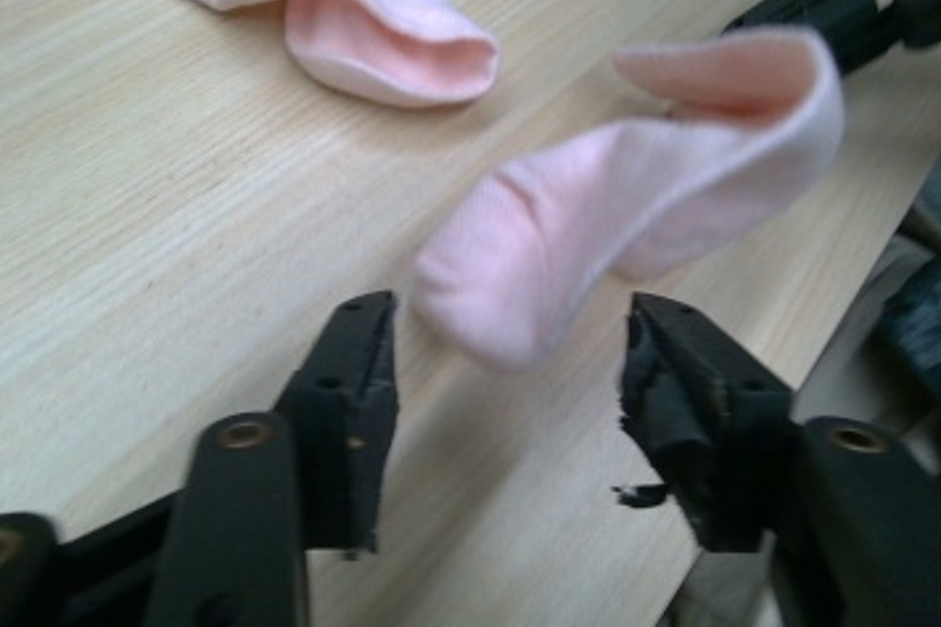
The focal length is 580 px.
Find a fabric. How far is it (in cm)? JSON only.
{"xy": [387, 46], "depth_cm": 15.1}
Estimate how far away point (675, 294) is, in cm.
15.8
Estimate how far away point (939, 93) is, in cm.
21.9
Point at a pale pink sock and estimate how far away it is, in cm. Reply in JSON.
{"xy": [651, 189], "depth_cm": 11.0}
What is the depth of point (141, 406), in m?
0.120
